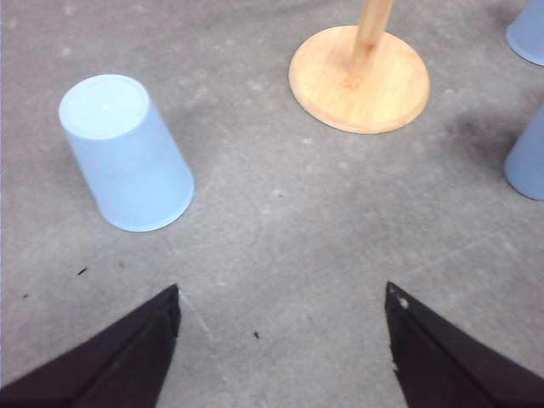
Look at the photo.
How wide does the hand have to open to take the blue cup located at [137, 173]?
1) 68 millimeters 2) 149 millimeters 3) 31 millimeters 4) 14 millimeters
1)
